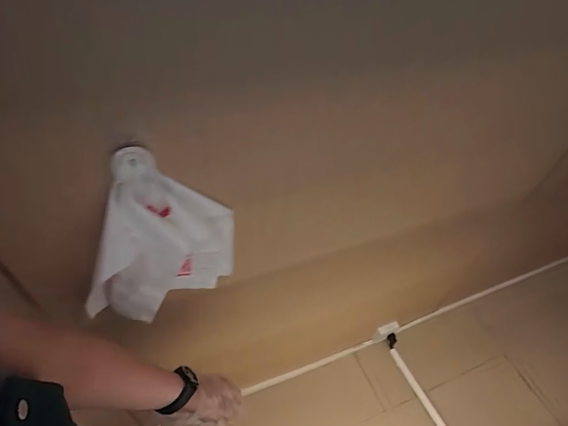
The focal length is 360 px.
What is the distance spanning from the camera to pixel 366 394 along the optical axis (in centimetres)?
141.0

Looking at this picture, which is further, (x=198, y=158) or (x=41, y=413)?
(x=198, y=158)

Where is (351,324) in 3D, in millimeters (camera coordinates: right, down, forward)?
(254, 418, 1358)

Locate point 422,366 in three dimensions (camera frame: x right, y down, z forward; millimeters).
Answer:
(589, 651, 1533)

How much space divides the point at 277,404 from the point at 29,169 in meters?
1.28

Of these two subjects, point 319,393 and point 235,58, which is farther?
point 319,393

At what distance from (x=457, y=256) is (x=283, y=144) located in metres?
0.93

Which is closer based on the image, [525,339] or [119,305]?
[119,305]

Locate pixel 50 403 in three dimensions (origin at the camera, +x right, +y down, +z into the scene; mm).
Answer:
(-176, 143, 272)

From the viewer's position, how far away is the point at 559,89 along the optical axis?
0.82 m

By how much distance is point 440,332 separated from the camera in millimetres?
1621

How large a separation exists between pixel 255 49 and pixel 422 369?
5.153ft

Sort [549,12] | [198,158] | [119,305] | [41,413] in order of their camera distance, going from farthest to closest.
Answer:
[549,12]
[119,305]
[198,158]
[41,413]

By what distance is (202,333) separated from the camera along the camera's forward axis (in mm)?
876

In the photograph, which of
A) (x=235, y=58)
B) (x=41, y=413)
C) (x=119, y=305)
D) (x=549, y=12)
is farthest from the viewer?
(x=549, y=12)

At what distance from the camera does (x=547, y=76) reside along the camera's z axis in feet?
2.63

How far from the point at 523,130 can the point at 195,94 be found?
866mm

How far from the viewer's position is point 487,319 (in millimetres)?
1832

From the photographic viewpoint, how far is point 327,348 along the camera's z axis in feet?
4.58

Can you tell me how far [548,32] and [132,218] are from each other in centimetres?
85.6

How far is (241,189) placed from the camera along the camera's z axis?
0.55 meters

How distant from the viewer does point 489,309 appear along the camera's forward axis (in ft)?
6.02

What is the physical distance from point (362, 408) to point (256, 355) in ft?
1.87
